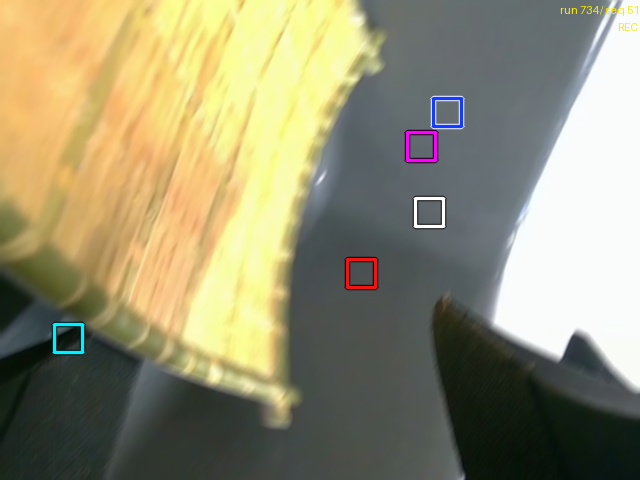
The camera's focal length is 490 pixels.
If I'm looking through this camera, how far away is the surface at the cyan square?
10.4 cm.

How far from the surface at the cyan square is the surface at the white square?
I'd say 26.7 cm.

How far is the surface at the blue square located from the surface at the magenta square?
2.8 cm or so.

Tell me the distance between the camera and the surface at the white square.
It's roughly 33.4 cm from the lens.

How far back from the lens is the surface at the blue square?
30.1 cm.

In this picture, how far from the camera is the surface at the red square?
30.8 cm from the camera.

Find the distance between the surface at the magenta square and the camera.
I'd say 31.7 cm.

